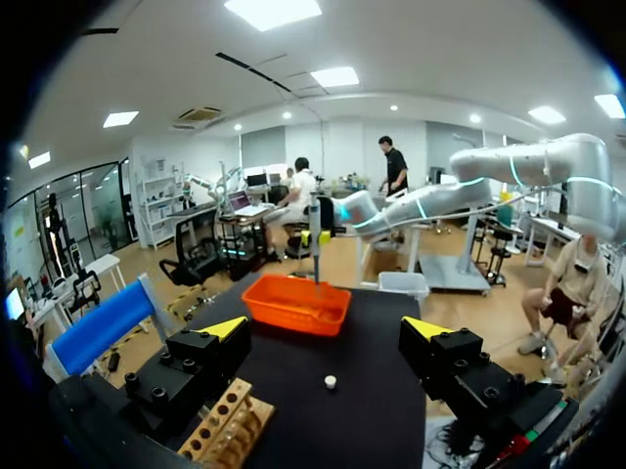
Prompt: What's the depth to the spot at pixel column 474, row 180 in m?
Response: 0.45

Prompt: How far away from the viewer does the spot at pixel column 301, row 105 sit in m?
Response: 3.33

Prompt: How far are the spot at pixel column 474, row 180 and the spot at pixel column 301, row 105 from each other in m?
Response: 3.90

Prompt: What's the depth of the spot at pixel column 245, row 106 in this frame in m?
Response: 3.21

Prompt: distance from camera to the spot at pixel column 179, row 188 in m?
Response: 3.97

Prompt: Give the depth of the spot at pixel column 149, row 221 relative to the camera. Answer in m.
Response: 3.12

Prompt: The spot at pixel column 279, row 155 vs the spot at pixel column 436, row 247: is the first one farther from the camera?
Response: yes

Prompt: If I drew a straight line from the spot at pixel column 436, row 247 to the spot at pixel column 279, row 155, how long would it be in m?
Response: 4.64

